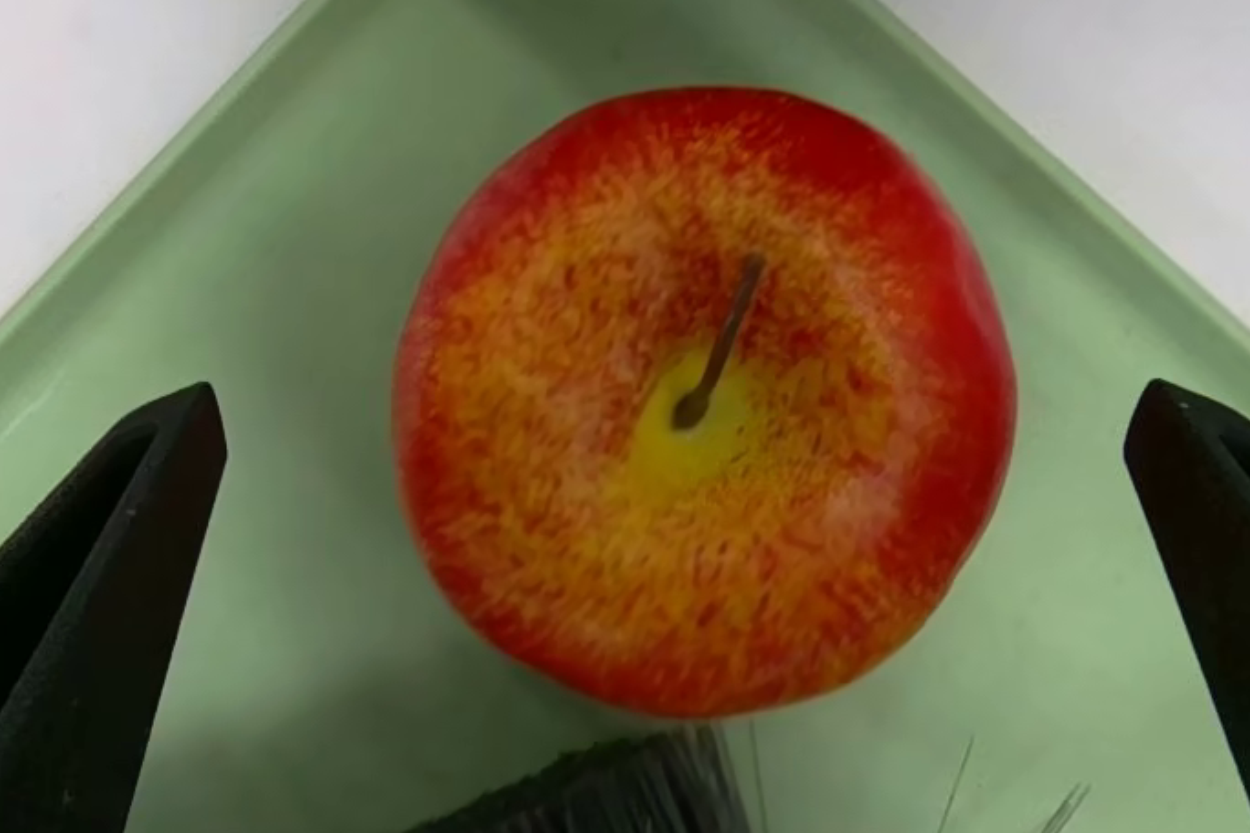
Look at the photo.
Edge to edge, the apple spans 7.1 centimeters.
The camera sees the apple at a depth of 13.2 centimeters.
